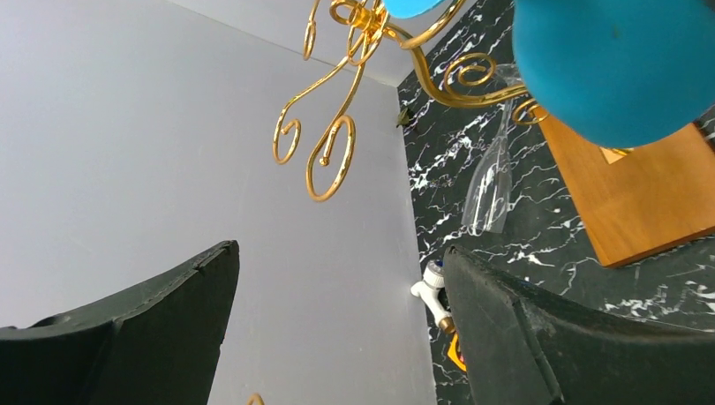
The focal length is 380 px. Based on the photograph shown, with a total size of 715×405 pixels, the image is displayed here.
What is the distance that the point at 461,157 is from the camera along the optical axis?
2.028ft

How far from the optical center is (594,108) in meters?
0.19

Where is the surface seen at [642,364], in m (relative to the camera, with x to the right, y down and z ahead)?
(0.038, 0.022, 0.051)

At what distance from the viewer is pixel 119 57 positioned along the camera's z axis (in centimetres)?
54.9

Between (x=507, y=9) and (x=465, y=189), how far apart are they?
28.3 cm

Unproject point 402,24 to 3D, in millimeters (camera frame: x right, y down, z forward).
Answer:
(81, -326, 698)

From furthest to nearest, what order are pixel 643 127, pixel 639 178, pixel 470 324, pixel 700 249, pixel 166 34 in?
pixel 166 34 → pixel 639 178 → pixel 700 249 → pixel 643 127 → pixel 470 324

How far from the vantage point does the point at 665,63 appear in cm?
17.4

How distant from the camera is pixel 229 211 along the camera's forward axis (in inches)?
21.41

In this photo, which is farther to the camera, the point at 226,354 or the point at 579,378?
the point at 226,354

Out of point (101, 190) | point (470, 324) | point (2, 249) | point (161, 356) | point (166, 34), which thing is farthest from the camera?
point (166, 34)

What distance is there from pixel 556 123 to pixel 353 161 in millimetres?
343

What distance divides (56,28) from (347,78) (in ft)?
1.56

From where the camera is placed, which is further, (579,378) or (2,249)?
(2,249)

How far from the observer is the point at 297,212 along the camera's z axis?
0.60 m

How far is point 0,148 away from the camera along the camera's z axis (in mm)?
431

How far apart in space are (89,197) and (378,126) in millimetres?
504

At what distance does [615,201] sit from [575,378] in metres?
0.39

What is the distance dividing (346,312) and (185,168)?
0.31m

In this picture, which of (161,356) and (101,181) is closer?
(161,356)

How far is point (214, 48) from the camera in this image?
643mm

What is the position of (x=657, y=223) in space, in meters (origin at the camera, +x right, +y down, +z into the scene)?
(0.271, 0.019, 0.349)

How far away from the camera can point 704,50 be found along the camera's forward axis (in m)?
0.18
